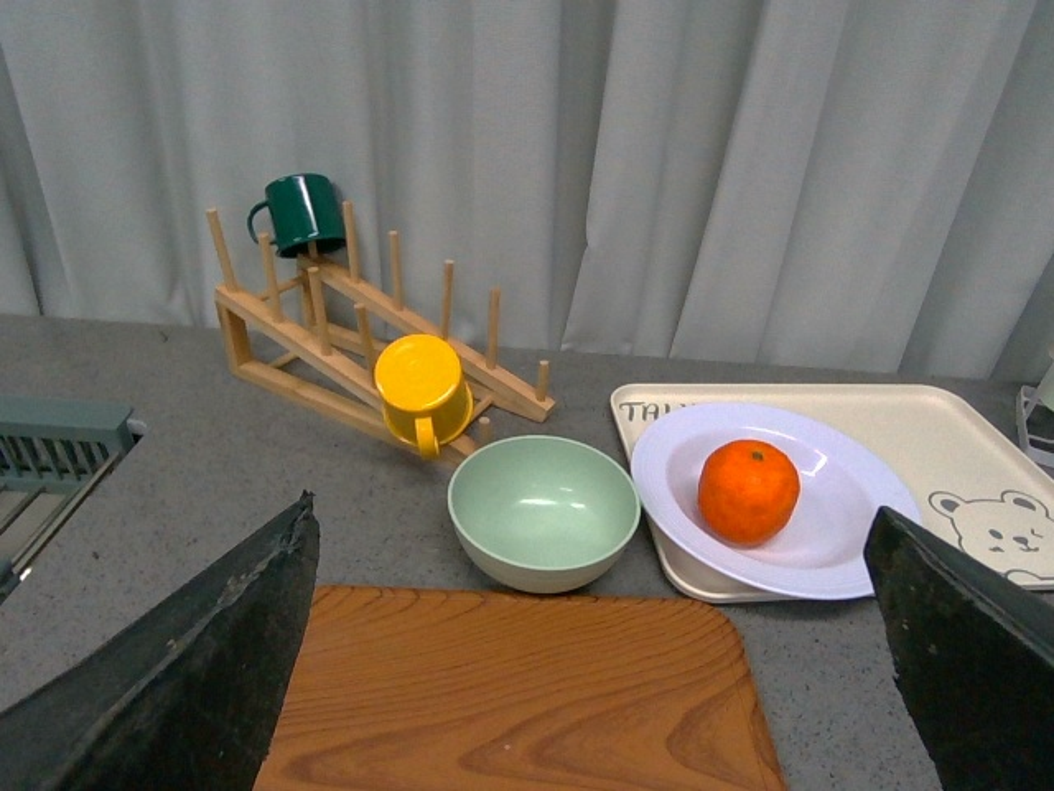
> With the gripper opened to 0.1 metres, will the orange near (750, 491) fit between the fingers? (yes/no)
Yes
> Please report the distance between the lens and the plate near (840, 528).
It's about 52.8 centimetres away.
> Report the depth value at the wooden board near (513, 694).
About 38.0 centimetres.
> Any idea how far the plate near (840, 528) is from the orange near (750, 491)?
I'd say 11.9 centimetres.
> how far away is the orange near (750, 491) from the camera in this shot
46.7 centimetres from the camera.
